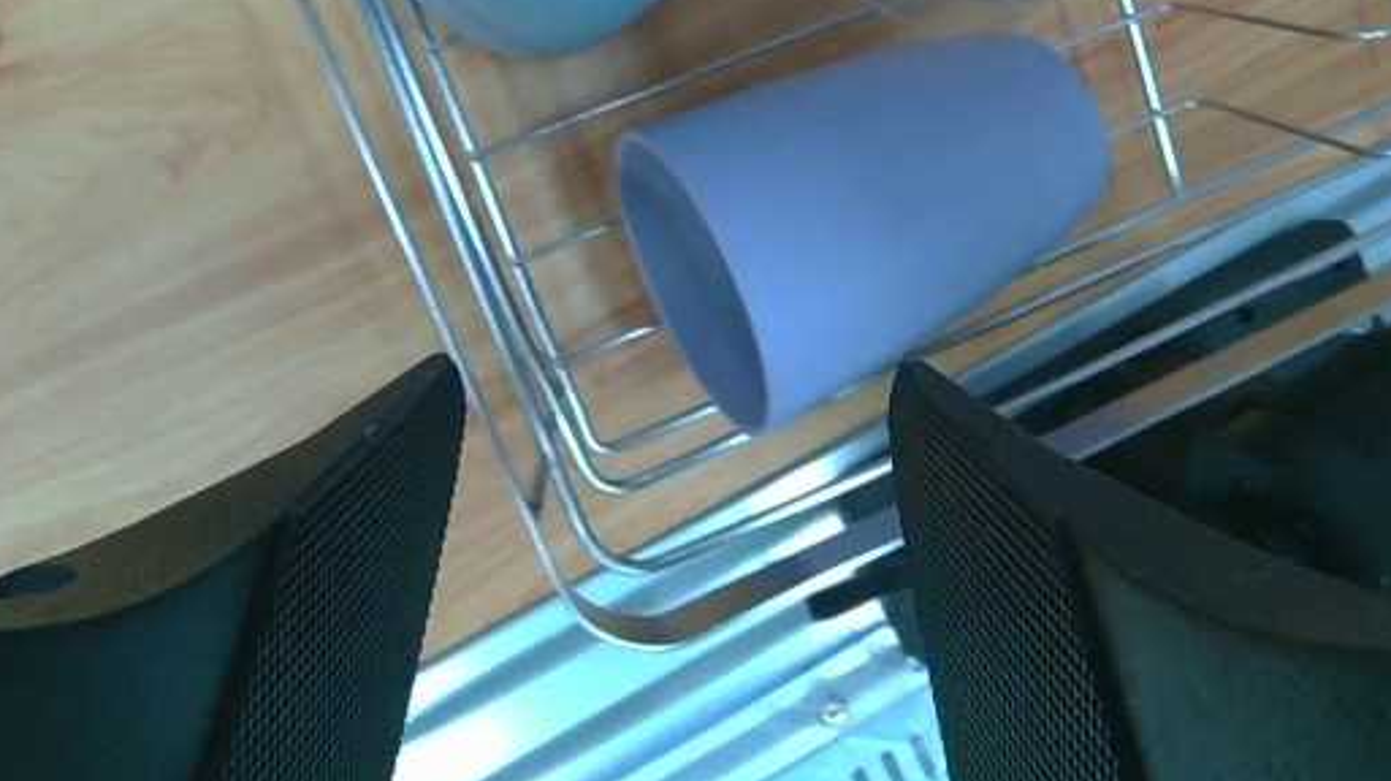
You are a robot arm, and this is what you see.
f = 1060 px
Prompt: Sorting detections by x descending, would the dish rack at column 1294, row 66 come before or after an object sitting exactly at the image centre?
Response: before

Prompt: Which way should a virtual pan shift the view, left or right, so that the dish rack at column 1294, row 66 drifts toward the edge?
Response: left

